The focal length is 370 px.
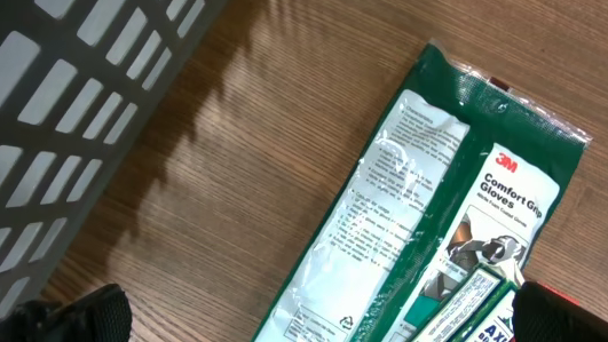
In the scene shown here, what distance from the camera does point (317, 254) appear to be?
0.23m

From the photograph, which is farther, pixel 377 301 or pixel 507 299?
pixel 377 301

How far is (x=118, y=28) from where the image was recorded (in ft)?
0.52

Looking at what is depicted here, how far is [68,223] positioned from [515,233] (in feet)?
0.90

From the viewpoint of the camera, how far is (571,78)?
26.0cm

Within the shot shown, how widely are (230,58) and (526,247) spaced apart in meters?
0.24

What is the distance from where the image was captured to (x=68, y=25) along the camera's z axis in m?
0.13

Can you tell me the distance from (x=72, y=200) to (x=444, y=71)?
24.7 centimetres

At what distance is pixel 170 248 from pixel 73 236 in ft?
0.20

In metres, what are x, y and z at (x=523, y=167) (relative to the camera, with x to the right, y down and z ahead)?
(0.147, -0.002, 0.239)

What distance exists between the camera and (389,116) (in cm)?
24.8

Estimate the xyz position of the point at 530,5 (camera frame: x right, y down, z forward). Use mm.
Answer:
(169, -124, 267)

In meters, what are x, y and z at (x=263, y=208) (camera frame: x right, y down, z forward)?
(-0.027, 0.026, 0.256)

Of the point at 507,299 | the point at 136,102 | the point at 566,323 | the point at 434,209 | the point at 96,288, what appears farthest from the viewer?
the point at 96,288

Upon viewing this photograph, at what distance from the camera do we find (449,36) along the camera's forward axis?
26.6cm

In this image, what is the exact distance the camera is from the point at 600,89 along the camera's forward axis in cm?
25.9

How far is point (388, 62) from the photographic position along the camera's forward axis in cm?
26.5

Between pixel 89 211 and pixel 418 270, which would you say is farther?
pixel 89 211

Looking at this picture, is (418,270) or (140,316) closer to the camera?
(418,270)

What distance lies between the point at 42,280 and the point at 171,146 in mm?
113

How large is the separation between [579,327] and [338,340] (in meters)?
0.18

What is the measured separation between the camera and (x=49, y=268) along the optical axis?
0.778 ft

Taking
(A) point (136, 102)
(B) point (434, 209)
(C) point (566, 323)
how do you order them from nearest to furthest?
(C) point (566, 323) < (A) point (136, 102) < (B) point (434, 209)
